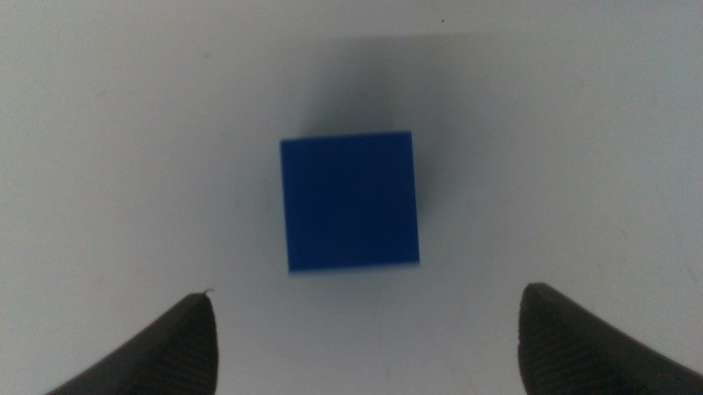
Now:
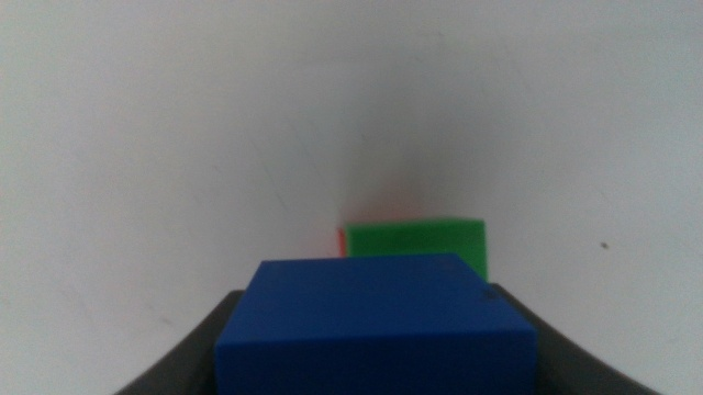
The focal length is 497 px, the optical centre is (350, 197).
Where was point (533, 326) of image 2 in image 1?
on the gripper
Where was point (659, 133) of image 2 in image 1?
out of view
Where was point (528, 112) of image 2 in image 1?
out of view
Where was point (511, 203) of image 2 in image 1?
out of view
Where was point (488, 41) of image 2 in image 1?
out of view
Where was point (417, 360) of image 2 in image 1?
moved
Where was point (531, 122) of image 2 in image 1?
out of view
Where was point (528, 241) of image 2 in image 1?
out of view
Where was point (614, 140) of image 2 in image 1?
out of view
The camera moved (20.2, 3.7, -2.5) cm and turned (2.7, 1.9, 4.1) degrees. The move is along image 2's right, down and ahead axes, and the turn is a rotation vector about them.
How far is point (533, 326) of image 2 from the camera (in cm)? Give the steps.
In image 1: it moves with the camera, so can't triangulate
Depth by eye ~ 9.3 cm
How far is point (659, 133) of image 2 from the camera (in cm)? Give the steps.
In image 1: out of view, so can't triangulate
Depth by eye ~ 29.2 cm
